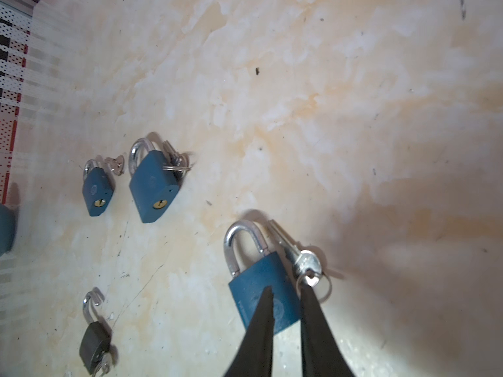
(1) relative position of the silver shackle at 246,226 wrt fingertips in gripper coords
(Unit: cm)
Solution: Left by 2.2 centimetres, up by 0.1 centimetres, forward by 4.6 centimetres.
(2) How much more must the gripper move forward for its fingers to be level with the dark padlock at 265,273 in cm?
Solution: Approx. 2.3 centimetres.
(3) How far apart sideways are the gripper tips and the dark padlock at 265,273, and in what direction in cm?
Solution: Left by 0.9 centimetres.
